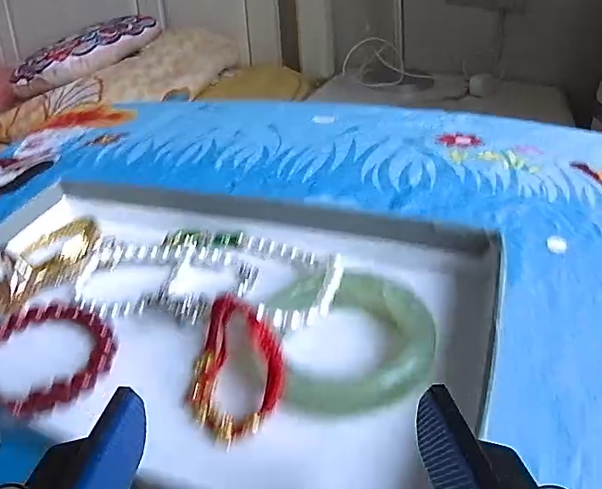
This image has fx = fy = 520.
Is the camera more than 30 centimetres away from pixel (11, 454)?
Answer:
No.
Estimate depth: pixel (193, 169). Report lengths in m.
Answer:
0.40 metres.
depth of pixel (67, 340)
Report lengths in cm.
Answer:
24 centimetres.
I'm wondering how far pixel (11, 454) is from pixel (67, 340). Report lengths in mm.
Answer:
70 millimetres.
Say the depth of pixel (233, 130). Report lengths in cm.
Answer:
47 centimetres.
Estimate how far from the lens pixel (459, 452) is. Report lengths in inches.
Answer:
3 inches.
